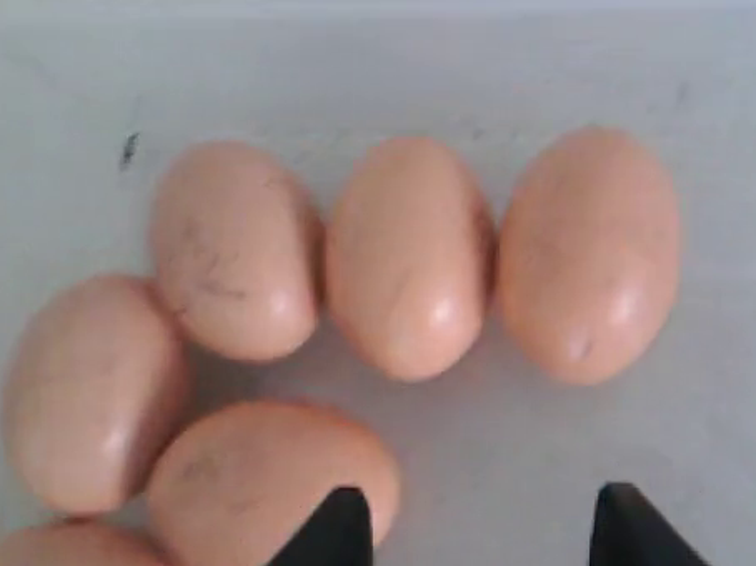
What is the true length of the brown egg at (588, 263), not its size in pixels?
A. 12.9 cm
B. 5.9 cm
B.
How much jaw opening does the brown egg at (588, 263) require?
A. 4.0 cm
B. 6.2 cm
A.
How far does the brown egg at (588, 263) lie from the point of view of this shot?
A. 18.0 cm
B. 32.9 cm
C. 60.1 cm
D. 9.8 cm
A.
